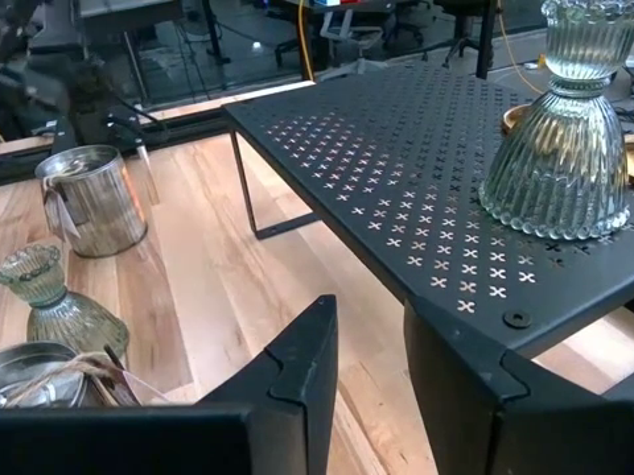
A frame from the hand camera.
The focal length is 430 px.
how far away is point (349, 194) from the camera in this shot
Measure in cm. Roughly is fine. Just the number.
24
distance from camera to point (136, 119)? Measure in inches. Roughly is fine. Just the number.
26
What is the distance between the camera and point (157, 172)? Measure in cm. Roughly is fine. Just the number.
60
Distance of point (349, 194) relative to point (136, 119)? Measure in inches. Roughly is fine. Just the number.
22
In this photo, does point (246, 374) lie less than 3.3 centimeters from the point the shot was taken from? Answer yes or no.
no
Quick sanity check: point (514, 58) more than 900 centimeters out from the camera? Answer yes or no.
no
